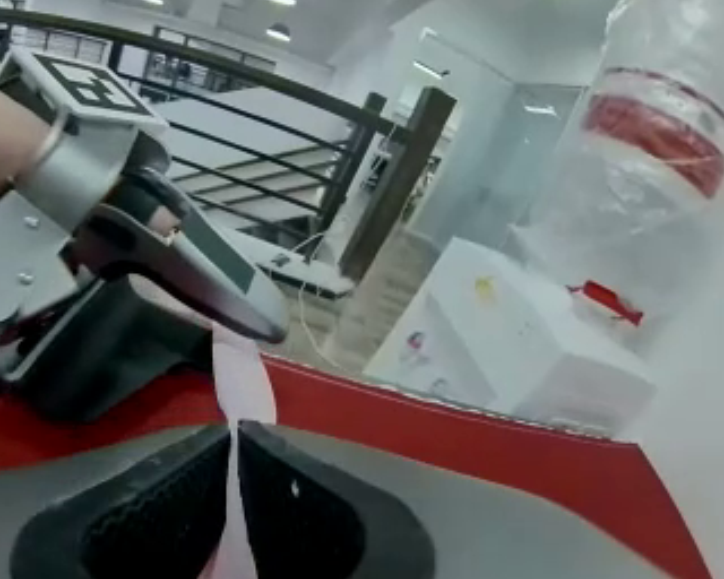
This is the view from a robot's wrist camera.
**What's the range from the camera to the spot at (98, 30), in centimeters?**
108.2 centimeters

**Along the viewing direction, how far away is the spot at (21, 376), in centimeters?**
8.5 centimeters

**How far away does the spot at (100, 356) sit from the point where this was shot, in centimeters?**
11.4 centimeters

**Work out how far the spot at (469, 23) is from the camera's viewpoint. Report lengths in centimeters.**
304.3 centimeters

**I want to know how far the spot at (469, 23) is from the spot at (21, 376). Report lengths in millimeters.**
4203 millimeters

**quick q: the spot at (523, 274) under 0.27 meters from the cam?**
no

